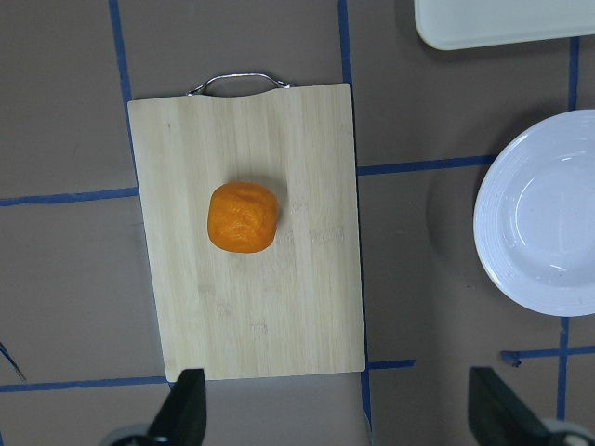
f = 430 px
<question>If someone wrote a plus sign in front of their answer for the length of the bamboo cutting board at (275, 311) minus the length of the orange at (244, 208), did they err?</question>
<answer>no</answer>
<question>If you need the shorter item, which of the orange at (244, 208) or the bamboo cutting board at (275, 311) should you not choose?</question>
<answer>the bamboo cutting board</answer>
